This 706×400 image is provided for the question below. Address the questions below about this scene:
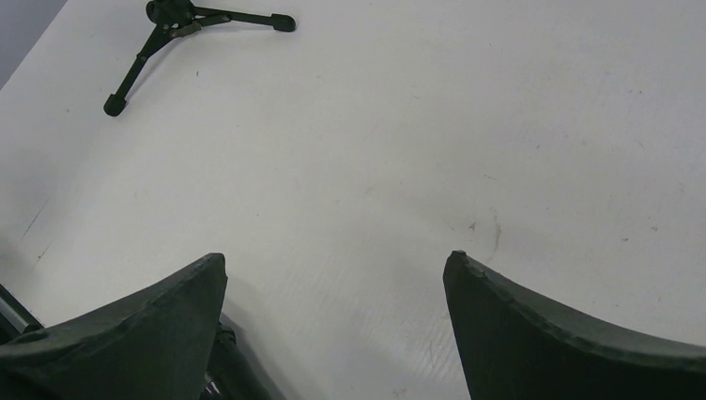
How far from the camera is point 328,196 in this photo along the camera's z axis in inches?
12.17

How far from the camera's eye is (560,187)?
26.4 centimetres

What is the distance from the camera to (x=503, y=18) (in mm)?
324

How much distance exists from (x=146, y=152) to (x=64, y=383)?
0.367 m

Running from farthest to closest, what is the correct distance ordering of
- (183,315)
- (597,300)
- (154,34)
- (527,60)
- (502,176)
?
(154,34) > (527,60) > (502,176) > (597,300) > (183,315)

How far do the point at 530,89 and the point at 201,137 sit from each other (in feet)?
0.911

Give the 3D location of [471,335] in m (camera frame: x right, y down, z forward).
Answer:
(0.035, 0.040, 0.119)

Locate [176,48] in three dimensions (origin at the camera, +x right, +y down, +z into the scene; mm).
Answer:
(-187, -161, 426)

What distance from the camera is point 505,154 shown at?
283 millimetres

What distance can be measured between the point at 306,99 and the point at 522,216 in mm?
198

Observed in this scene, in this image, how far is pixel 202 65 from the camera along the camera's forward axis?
40.5 centimetres

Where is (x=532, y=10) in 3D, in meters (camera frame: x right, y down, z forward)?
(0.138, -0.145, 0.319)

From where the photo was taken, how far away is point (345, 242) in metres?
0.291

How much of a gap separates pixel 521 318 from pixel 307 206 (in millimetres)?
236

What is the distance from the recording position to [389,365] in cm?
25.2

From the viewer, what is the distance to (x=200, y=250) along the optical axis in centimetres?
32.4

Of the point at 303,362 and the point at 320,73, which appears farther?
the point at 320,73

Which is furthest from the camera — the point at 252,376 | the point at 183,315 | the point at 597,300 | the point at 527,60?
the point at 527,60

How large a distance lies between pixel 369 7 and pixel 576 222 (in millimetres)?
251

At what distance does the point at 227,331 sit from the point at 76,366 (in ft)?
0.743

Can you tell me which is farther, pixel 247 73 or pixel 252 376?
pixel 247 73

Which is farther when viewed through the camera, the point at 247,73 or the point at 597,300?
the point at 247,73

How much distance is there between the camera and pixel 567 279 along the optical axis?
0.798 ft
